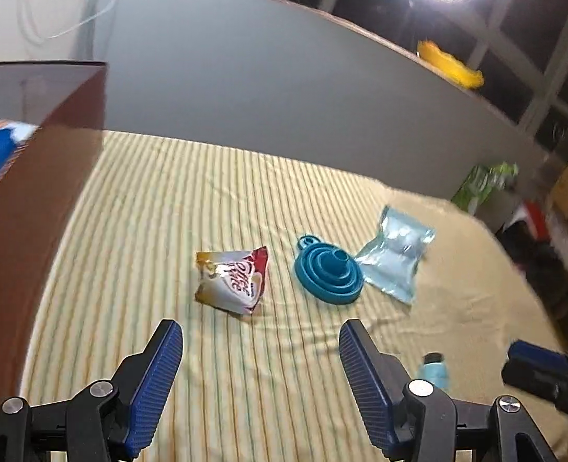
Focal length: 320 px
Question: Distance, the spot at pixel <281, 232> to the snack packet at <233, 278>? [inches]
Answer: 3.6 inches

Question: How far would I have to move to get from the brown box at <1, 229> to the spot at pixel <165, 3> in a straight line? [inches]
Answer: 24.4 inches

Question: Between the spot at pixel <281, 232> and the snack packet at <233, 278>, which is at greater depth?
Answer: The spot at pixel <281, 232>

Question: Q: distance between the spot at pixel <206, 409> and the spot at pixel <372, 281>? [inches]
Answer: 7.4 inches

